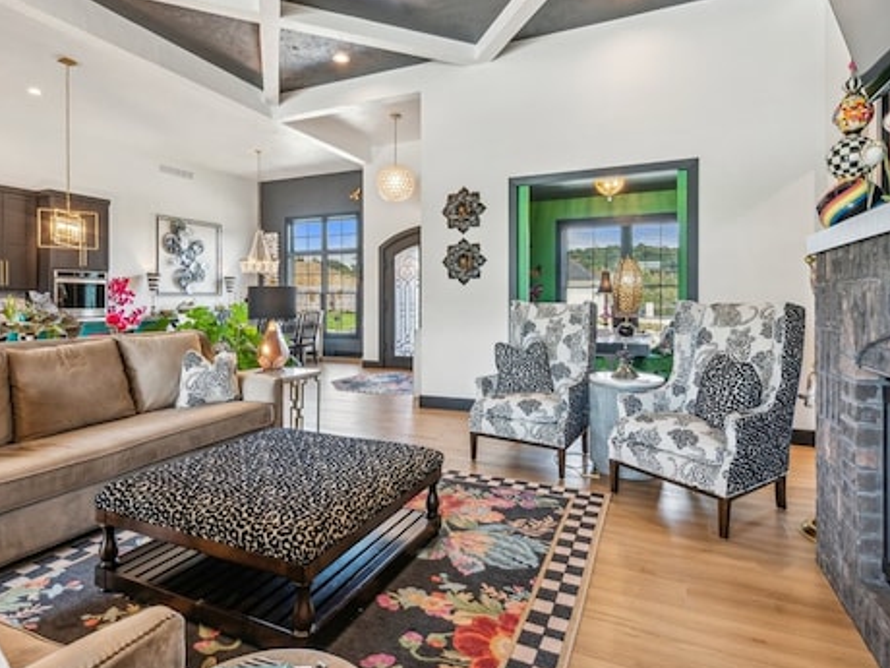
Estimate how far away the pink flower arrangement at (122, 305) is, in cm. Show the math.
Endpoints: (124, 277), (124, 332)
Actual span: about 36.1 cm
Apparent span = 332 - 277 = 55 px
Focal length: about 520 px
Depth = focal length * actual span / apparent span = 520 * 36.1 / 55 = 341.3 cm
